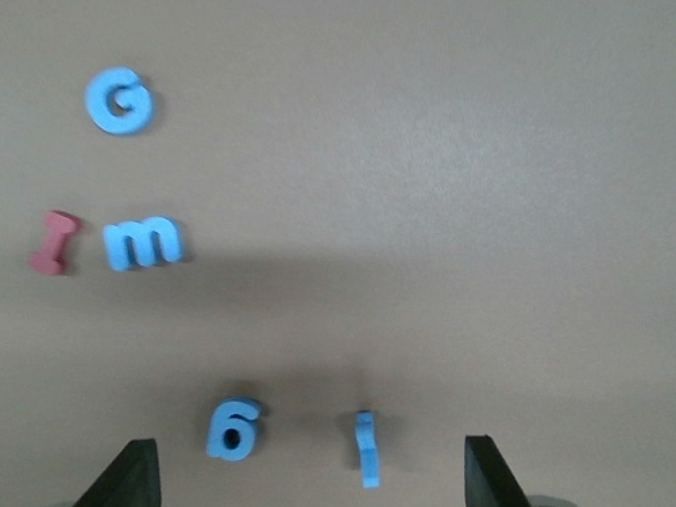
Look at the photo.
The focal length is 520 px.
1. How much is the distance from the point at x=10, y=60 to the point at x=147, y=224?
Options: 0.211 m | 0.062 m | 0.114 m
0.114 m
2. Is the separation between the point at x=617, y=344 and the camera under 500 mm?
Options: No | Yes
Yes
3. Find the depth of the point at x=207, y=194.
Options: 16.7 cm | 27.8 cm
27.8 cm
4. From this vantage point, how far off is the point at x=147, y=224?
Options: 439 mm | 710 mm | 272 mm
272 mm
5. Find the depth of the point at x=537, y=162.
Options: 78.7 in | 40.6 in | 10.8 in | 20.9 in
10.8 in
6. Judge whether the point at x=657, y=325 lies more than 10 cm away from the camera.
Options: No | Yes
Yes
